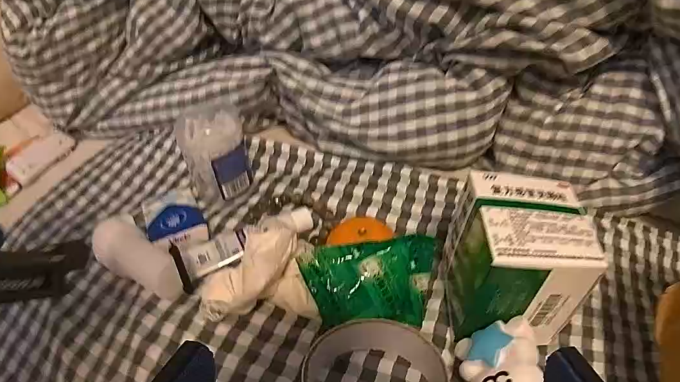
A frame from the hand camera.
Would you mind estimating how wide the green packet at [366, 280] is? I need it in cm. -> About 4.8cm, judging by the image.
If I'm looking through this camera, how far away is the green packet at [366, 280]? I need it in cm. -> About 24.7cm.
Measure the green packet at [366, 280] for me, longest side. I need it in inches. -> Around 3.2in long.
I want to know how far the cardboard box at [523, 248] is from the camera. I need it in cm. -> It's 20.3cm away.
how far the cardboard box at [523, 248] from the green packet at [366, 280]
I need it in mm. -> I get 98mm.
